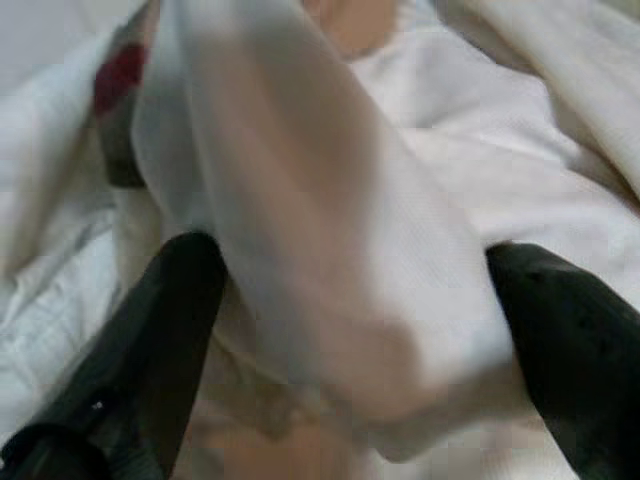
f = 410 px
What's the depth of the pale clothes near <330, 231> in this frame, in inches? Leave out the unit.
3.0
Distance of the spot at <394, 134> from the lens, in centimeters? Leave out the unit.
7.9
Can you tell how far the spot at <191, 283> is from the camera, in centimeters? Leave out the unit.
7.6
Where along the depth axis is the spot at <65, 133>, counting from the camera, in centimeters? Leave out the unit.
11.7
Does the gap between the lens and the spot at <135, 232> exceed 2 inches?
Yes
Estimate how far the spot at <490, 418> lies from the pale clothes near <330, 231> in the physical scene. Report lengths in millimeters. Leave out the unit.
49
